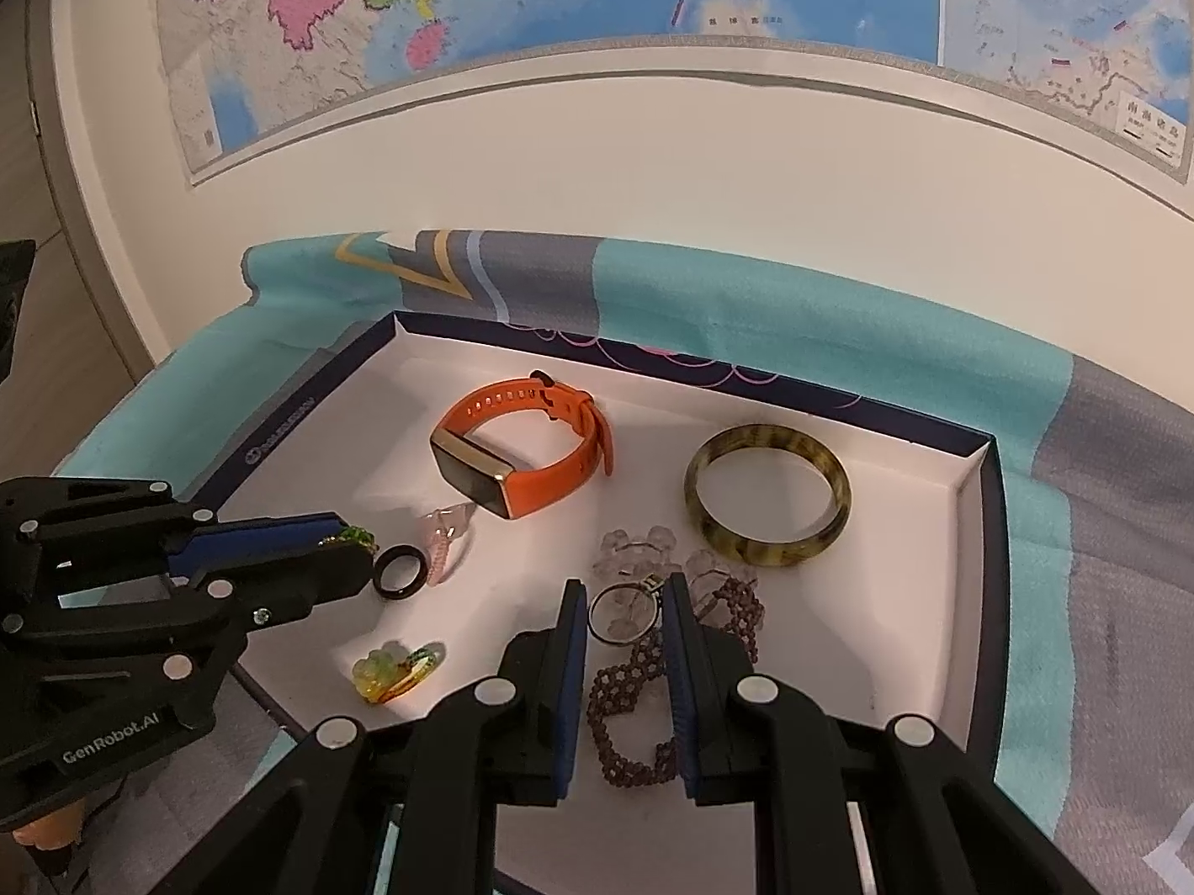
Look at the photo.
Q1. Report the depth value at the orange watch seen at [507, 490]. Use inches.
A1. 6.9

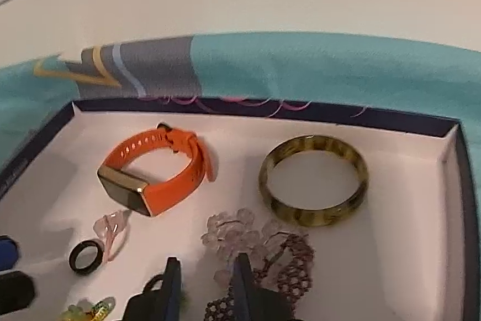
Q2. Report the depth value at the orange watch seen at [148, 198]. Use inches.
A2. 7.3

